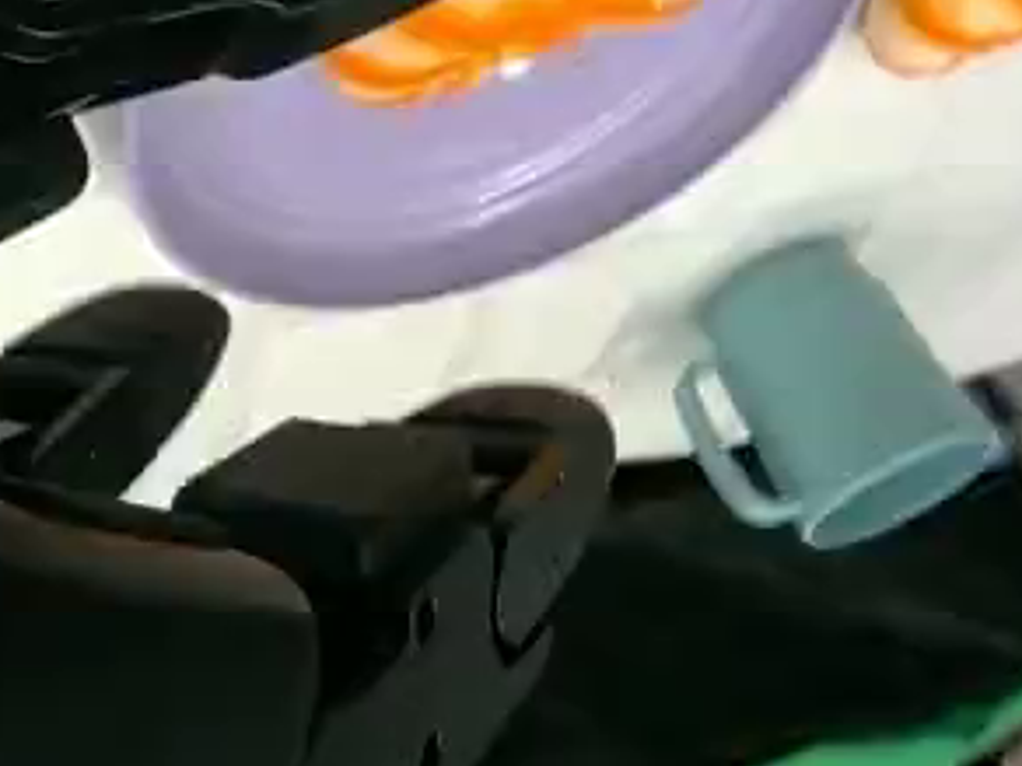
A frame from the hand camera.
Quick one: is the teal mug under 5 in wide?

Yes

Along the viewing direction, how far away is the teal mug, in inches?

19 in

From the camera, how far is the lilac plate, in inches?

14 in

